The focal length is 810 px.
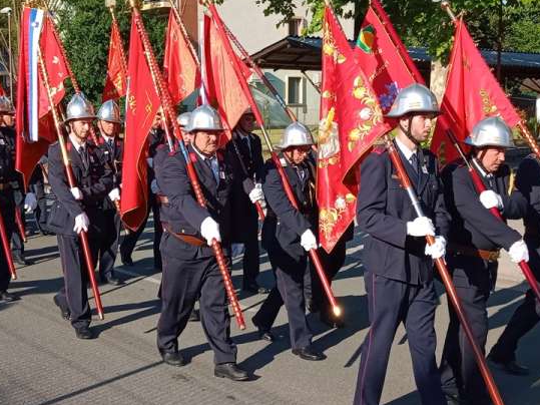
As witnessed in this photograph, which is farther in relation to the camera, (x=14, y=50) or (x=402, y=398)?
(x=14, y=50)

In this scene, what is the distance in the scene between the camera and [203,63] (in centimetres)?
798

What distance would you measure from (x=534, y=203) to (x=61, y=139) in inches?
156

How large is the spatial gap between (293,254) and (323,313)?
1.00 metres

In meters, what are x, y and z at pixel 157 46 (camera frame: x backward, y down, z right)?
(-25.76, -4.95, -3.57)

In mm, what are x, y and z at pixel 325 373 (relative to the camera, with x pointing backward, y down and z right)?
(-5840, 1217, 392)

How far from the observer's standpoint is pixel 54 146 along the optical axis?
23.8 feet

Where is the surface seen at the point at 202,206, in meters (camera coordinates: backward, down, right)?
(-5.62, 0.02, -0.46)

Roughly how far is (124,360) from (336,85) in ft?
8.51

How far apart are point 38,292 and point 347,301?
10.6 ft

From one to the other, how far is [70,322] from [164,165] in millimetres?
2049

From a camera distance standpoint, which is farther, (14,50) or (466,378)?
(14,50)

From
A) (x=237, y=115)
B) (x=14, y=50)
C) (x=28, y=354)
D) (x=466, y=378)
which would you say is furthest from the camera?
(x=14, y=50)

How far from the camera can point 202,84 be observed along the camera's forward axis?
25.6 feet

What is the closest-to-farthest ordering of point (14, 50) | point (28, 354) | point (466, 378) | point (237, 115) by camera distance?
point (466, 378), point (28, 354), point (237, 115), point (14, 50)

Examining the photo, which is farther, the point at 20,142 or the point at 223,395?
the point at 20,142

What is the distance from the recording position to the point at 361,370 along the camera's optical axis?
4749 mm

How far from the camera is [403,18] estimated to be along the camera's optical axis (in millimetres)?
17483

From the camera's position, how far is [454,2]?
15.2m

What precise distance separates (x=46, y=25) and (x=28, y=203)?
2171 mm

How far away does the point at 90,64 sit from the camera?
80.5ft

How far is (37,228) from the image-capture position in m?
13.1

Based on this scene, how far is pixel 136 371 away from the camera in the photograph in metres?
5.92
